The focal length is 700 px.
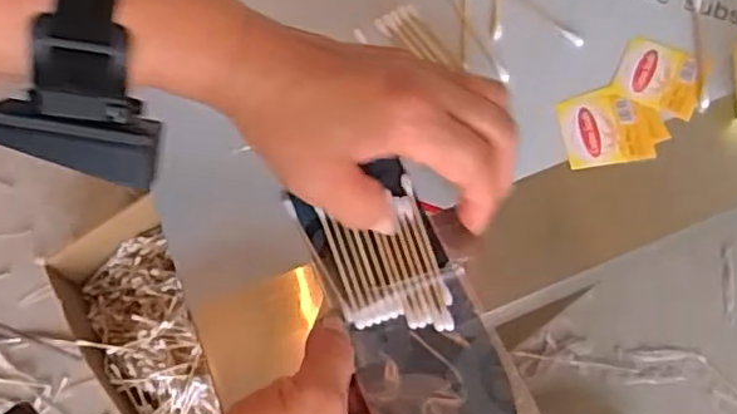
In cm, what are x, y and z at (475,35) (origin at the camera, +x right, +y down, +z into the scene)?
(5.9, -9.5, 39.0)

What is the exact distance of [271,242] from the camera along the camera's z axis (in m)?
0.349

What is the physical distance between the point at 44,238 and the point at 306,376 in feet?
2.233

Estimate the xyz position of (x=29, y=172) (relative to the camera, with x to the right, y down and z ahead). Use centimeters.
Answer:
(-42.1, -4.3, 88.4)

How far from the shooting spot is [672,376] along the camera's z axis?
75.3 centimetres

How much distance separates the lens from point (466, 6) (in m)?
0.396

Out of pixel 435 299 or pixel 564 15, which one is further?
pixel 564 15

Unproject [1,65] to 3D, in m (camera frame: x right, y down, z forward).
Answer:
(-0.140, -0.054, 0.272)

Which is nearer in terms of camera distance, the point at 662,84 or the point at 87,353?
the point at 662,84

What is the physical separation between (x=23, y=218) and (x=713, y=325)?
819 millimetres

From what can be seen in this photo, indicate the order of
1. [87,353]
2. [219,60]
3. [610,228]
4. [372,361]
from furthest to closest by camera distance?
[87,353] > [610,228] > [372,361] > [219,60]

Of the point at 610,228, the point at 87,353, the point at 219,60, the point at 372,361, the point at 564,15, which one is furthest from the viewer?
the point at 87,353

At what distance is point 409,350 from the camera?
1.053 ft

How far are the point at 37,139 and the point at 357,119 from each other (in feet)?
0.462

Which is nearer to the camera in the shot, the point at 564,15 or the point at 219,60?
the point at 219,60

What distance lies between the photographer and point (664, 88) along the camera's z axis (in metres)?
0.368

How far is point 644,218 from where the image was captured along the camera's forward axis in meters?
0.354

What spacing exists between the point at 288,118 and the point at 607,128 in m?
0.176

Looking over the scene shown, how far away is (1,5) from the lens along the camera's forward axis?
256 millimetres

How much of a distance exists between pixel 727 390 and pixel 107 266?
2.307ft

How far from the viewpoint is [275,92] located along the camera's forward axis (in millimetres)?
279

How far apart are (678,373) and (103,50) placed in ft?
2.276

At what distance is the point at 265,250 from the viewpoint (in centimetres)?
34.8
